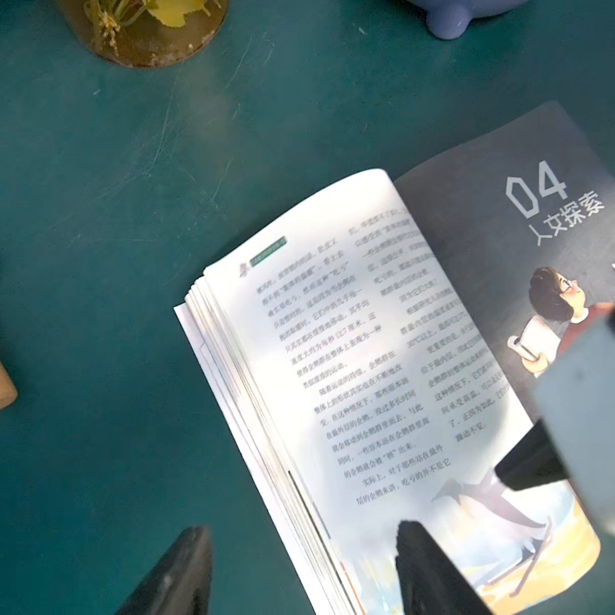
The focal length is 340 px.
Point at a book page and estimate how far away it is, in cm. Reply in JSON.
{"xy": [391, 402], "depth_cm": 22.1}
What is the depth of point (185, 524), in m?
0.228
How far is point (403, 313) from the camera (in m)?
0.227
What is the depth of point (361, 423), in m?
0.221
